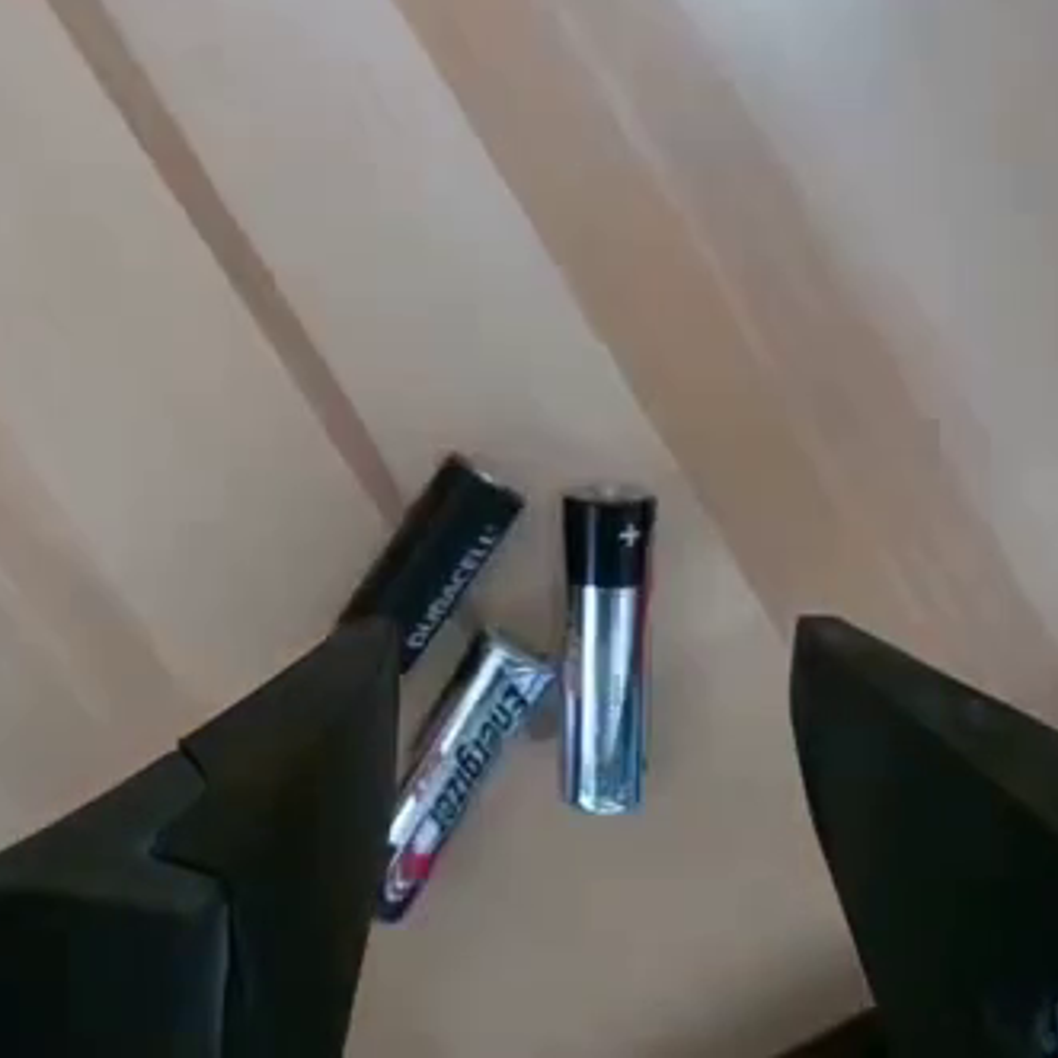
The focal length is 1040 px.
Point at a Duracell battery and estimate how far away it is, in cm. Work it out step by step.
Pixel: (461, 513)
Edges: (393, 538), (464, 586)
Size in the image = √((464 − 393)² + (586 − 538)²) = 86 px
Real size ≈ 1.3 cm
Depth = focal length × real size ÷ size in the image = 1040 × 1.3 ÷ 86 = 15.7 cm
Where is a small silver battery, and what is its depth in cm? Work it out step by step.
Pixel: (612, 513)
Edges: (602, 813), (609, 487)
Size in the image = √((609 − 602)² + (813 − 487)²) = 326 px
Real size ≈ 5.2 cm
Depth = focal length × real size ÷ size in the image = 1040 × 5.2 ÷ 326 = 16.6 cm
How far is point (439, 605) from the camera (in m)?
0.16
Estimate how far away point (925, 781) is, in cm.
7.8
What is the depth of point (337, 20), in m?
0.15
